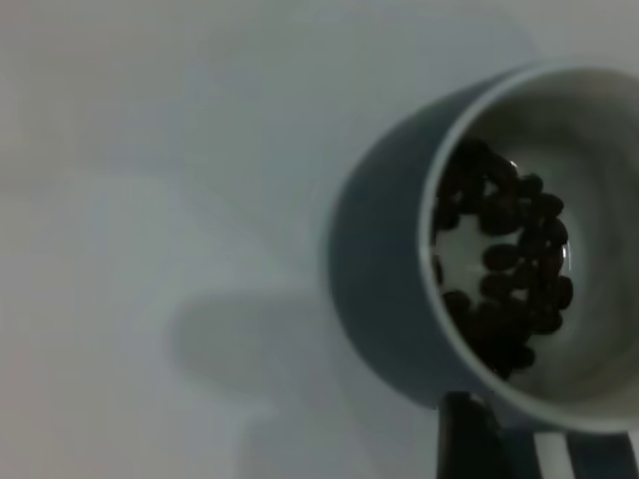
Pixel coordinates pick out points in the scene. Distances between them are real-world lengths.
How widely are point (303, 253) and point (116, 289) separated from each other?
2.13 inches

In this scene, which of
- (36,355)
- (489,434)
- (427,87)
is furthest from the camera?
(427,87)

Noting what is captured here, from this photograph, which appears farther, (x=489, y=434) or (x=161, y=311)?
(x=161, y=311)

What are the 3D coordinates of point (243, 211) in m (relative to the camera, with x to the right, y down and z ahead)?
(-0.022, -0.008, 0.216)

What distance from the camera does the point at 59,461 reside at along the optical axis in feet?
0.67

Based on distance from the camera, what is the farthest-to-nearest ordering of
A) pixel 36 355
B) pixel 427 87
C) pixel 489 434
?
pixel 427 87 → pixel 36 355 → pixel 489 434

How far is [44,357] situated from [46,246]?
0.03m

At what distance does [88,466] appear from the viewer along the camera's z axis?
0.20 meters

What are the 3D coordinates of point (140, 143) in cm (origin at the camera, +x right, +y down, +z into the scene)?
(-5.1, -2.8, 21.3)

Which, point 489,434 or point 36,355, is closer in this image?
point 489,434

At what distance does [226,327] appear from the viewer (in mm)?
212

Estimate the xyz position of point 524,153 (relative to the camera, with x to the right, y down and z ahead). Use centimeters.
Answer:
(6.3, -2.6, 22.4)

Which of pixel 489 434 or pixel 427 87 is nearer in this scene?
pixel 489 434

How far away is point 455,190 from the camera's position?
22.2 cm

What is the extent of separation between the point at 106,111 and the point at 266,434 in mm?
103

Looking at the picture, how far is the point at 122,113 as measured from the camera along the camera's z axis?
0.21 meters

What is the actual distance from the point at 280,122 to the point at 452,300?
0.07 meters

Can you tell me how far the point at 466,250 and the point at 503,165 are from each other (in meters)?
0.03

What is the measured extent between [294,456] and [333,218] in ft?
0.23

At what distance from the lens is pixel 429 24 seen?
0.23 m

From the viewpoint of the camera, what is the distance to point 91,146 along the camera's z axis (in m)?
0.21

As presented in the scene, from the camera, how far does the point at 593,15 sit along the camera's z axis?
23.7 cm

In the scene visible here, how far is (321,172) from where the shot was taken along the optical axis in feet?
0.72
